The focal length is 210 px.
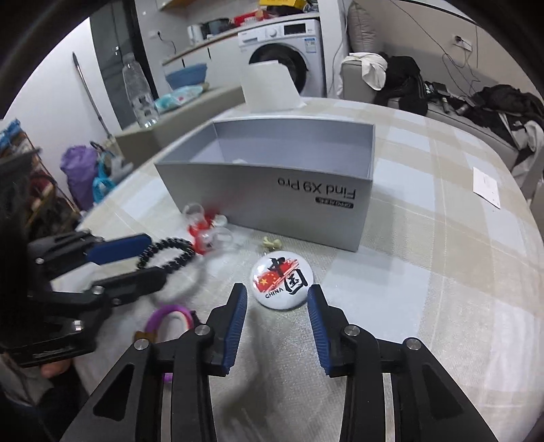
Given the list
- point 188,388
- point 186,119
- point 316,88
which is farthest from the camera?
point 316,88

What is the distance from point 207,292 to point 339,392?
110 mm

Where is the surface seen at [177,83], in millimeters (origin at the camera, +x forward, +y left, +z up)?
(529, 355, 536)

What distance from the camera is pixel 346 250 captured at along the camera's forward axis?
0.493ft

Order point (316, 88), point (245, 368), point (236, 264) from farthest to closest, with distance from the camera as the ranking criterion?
point (316, 88), point (236, 264), point (245, 368)

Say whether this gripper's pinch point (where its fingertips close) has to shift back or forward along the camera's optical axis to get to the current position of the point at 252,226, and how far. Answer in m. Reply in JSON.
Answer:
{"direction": "forward", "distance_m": 0.046}

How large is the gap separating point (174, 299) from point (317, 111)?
0.420 meters

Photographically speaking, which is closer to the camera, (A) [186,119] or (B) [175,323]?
(B) [175,323]

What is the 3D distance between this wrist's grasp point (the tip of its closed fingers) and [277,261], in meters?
0.023

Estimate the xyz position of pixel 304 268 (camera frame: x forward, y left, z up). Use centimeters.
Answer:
(13.7, -1.7, -2.2)

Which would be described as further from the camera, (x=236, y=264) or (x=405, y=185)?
(x=405, y=185)

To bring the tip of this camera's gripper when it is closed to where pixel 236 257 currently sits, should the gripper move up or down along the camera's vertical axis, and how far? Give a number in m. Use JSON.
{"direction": "up", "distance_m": 0.020}

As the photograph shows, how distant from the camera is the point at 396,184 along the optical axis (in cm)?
19.5

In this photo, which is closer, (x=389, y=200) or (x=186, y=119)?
(x=389, y=200)

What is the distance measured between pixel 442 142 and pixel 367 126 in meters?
0.248

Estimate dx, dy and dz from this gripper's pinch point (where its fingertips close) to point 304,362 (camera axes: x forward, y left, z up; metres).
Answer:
(-0.025, -0.014, -0.036)

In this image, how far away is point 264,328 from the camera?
0.121m

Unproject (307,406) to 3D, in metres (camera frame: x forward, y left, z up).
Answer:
(0.086, -0.016, -0.093)

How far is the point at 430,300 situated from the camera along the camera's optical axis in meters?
0.112

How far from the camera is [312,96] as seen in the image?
115.2 centimetres

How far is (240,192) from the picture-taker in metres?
0.148

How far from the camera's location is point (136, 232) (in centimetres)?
19.9

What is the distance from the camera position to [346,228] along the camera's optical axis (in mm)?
133

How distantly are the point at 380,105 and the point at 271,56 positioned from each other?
791 mm

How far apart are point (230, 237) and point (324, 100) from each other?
46.6 cm

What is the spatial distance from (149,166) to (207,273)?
0.956ft

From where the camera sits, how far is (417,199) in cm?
17.7
